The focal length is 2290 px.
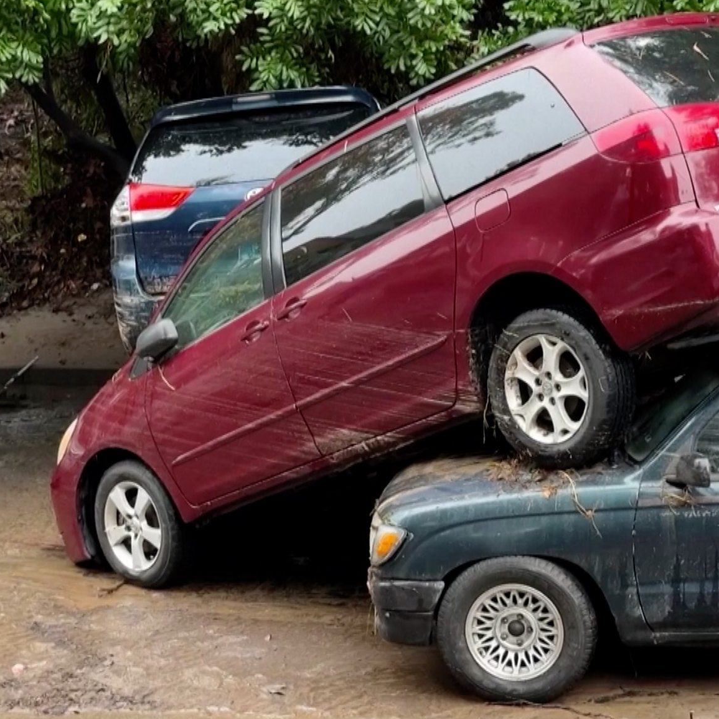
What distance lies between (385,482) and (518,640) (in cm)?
346

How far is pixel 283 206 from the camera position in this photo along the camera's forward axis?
11.8 meters

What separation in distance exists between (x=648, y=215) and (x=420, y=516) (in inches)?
65.7

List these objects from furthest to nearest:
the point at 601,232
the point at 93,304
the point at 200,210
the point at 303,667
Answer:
the point at 93,304, the point at 200,210, the point at 303,667, the point at 601,232

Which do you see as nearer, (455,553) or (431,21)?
(455,553)

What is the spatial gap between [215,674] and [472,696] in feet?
4.91

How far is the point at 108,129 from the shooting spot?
26.3 meters

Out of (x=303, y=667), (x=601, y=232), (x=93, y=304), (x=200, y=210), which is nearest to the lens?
(x=601, y=232)

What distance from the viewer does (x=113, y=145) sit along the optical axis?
1037 inches

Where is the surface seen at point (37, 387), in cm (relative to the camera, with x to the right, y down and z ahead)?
(-342, 30, 2430)

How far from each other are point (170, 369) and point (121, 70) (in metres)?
9.42

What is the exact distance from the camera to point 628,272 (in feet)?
30.0

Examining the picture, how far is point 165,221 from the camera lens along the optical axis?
15339mm

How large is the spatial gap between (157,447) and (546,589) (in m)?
3.93

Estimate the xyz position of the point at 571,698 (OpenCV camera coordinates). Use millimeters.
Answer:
(901, 1442, 9757)

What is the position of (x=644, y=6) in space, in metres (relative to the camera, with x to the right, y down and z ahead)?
(1.85, -2.29, 14.84)

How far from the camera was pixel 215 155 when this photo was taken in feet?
51.1

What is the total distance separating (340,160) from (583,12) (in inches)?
179

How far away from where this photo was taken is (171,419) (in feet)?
41.4

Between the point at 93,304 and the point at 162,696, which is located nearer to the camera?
the point at 162,696

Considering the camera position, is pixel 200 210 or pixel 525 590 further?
pixel 200 210

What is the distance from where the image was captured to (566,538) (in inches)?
368

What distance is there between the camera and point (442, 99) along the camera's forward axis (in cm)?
1078
